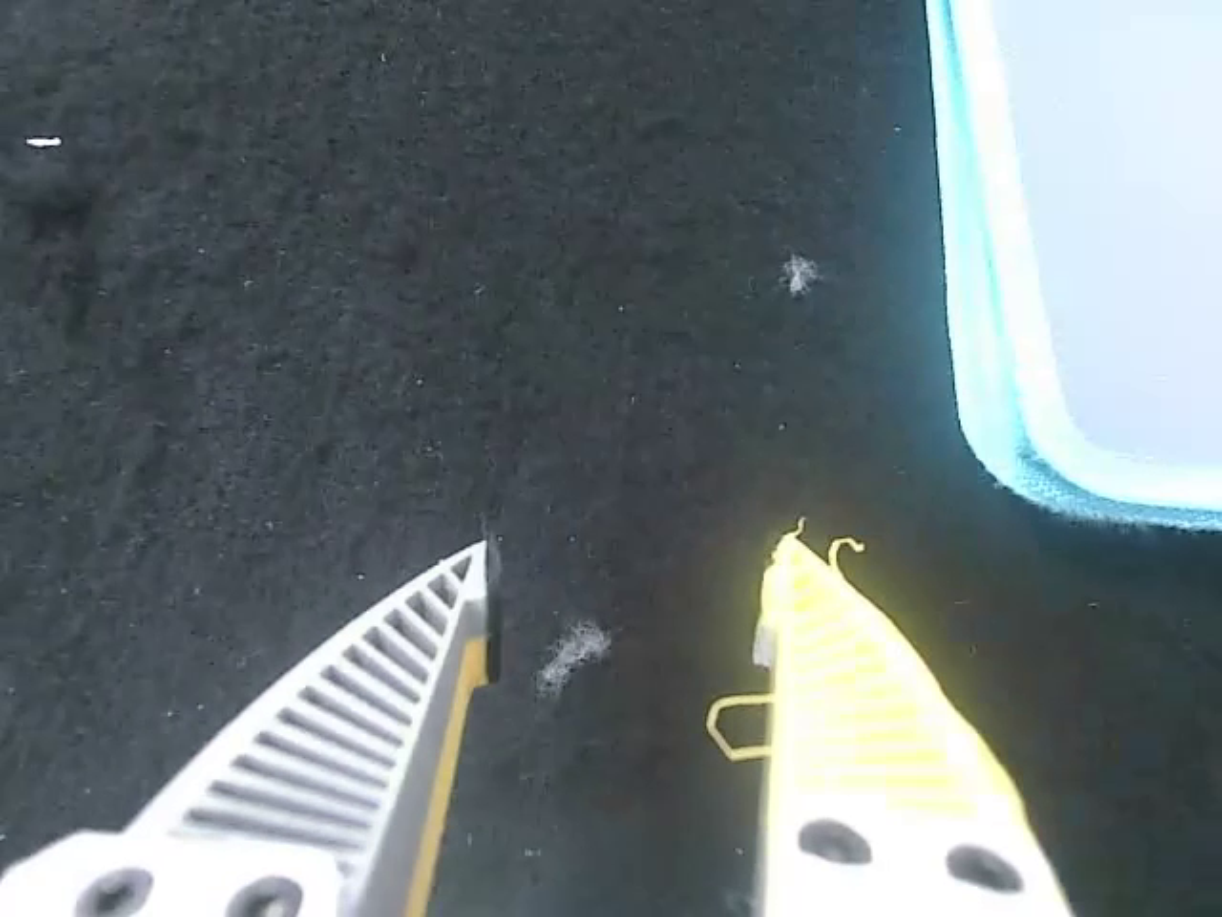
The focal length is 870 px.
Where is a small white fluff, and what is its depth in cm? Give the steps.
Pixel: (587, 644)
Edge pixels: (538, 692), (602, 628)
Size in the image = √((602 - 538)² + (692 - 628)²) = 91 px
True size ≈ 1.9 cm
Depth = focal length · true size / size in the image = 870 · 1.9 / 91 = 18.2 cm
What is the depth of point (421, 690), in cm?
10.0
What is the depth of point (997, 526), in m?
0.208
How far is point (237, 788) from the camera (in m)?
0.084
